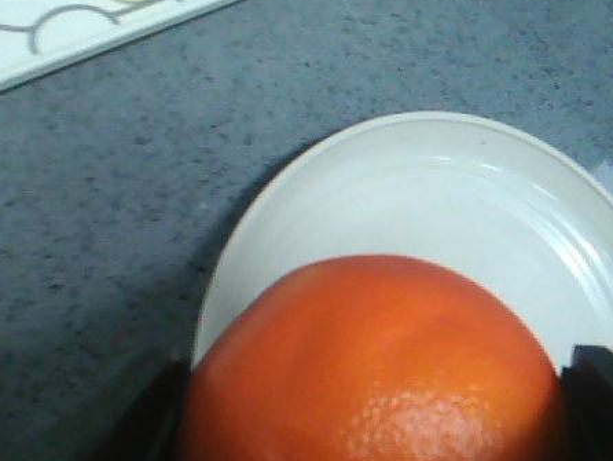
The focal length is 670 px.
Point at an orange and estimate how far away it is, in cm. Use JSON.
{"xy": [371, 430], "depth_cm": 8.8}
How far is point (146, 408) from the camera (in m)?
0.09
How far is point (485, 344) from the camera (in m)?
0.10
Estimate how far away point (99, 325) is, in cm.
21.2
